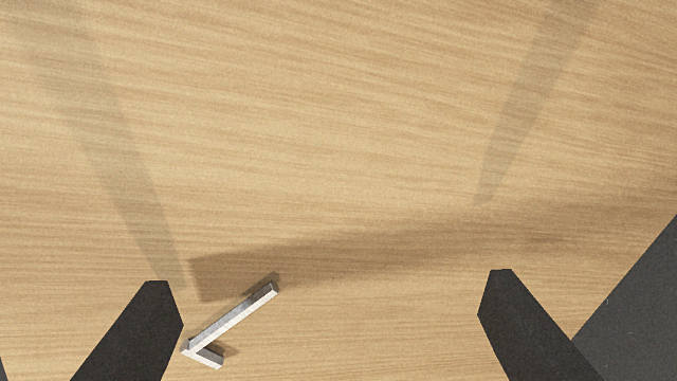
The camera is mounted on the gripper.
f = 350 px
(1) Depth reading at the hex key at <222, 324>? Answer in cm.
Solution: 13.4
(2) I'd like the distance from the camera to the surface at <13, 90>. Answer in cm.
Solution: 8.4
(3) Based on this photo, what's the distance between the hex key at <222, 324> and the surface at <13, 90>? Answer in cm.
Solution: 9.7
(4) Looking at this photo, what's the depth of the surface at <623, 152>? Answer in cm.
Solution: 14.0
(5) What distance is the surface at <492, 13> from the camera at? Answer in cm.
Solution: 10.0
(6) Let me know the depth of the surface at <30, 302>. Answer in cm.
Solution: 11.5
(7) How much distance separates the camera from the surface at <139, 152>? Answer in cm.
Solution: 9.8
